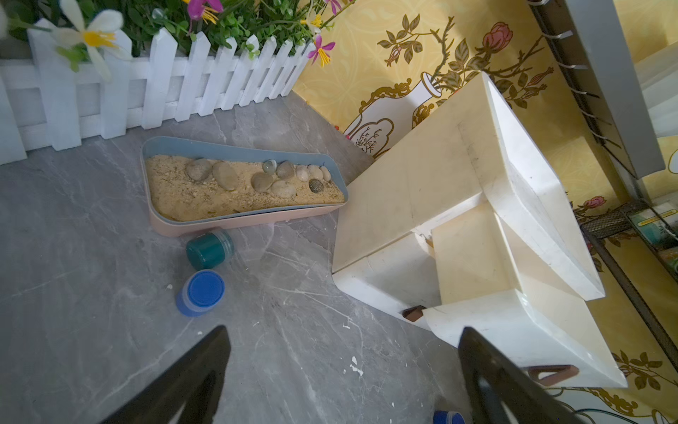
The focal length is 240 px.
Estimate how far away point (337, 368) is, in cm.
29.6
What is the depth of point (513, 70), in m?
0.472
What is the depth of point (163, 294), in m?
0.220
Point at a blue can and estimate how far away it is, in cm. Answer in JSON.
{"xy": [201, 293], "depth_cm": 21.1}
